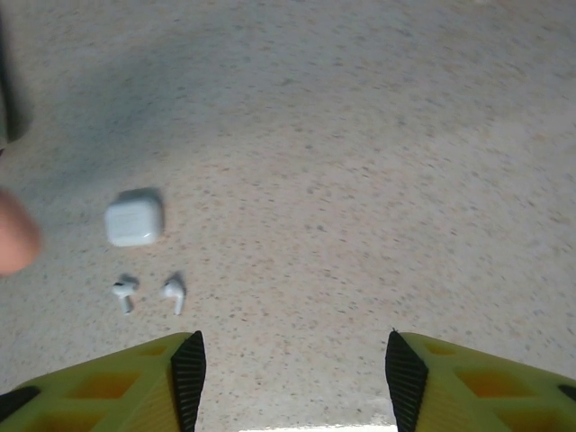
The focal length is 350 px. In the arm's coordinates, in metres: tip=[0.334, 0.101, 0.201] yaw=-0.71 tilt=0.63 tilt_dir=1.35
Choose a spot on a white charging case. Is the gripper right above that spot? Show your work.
White charging case: pixel (135, 221)
Spot straight below the gripper: (372, 283)
Offset right in the picture ~ -0.210 m
Offset up in the picture ~ 0.053 m
Picture right, in the arm's axes = (cos(yaw), sin(yaw)) = (cos(-0.71), sin(-0.71)) = (0.758, -0.652)
Picture up, in the arm's axes = (-sin(yaw), cos(yaw)) = (0.652, 0.758)
Move = offset right * picture right + offset up * picture up = -0.210 * (0.758, -0.652) + 0.053 * (0.652, 0.758) = (-0.125, 0.177) m
New position = tip + move = (0.334, 0.101) + (-0.125, 0.177) = (0.209, 0.278) m
Distance to move = sqrt((-0.125)**2 + 0.177**2) = 0.217 m
Lined up (within 0.02 m)? 0.217 >= 0.02, so no
